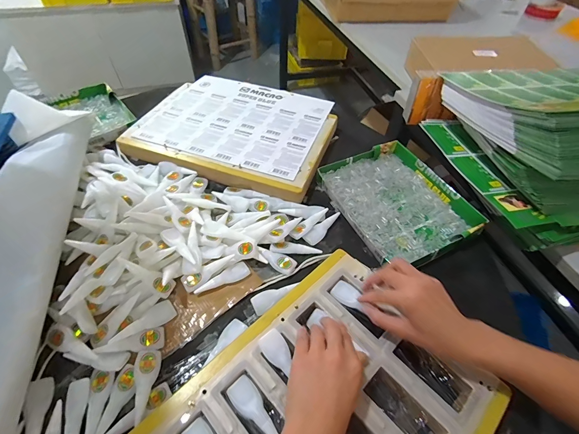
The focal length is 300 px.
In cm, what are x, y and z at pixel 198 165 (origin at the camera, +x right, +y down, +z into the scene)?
(-18.1, -10.4, 59.7)

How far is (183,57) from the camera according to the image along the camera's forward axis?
2.183 m

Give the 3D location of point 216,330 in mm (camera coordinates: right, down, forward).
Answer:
(-104, 163, 429)

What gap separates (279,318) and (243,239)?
0.140m

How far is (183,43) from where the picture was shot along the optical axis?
6.885 ft

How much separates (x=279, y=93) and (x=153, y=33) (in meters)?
1.790

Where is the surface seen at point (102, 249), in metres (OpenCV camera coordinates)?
(-0.288, 0.049, 0.460)

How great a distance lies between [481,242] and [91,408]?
608 millimetres

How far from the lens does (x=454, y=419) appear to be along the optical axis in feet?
1.117

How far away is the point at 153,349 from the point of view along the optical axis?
400mm

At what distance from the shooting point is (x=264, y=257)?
0.486m

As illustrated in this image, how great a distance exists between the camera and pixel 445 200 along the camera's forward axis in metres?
0.585

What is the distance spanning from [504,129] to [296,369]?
524mm

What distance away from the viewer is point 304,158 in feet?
2.004

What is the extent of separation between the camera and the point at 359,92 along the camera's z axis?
2.294 metres

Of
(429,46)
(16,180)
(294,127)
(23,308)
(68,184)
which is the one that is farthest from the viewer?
(429,46)

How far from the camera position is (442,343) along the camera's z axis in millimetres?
333

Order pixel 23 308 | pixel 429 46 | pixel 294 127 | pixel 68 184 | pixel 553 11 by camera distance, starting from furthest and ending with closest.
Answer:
pixel 553 11 > pixel 429 46 > pixel 294 127 > pixel 68 184 > pixel 23 308

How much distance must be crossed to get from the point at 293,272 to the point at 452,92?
514 mm

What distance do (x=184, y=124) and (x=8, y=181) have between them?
1.100ft

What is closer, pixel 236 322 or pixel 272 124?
pixel 236 322

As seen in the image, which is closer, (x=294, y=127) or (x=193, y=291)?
(x=193, y=291)
